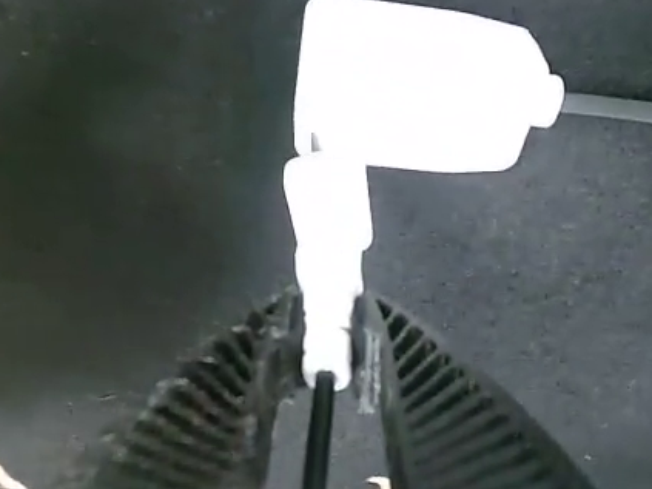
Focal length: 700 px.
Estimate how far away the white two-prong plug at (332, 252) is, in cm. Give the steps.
Actual size ≈ 4.4 cm
Endpoints: (322, 152), (347, 386)
Size in pixels = √((347 - 322)² + (386 - 152)²) = 235 px
Depth = focal length · actual size / size in pixels = 700 · 4.4 / 235 = 13.1 cm
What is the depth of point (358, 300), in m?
0.135
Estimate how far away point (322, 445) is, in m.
0.121
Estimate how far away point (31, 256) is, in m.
0.193
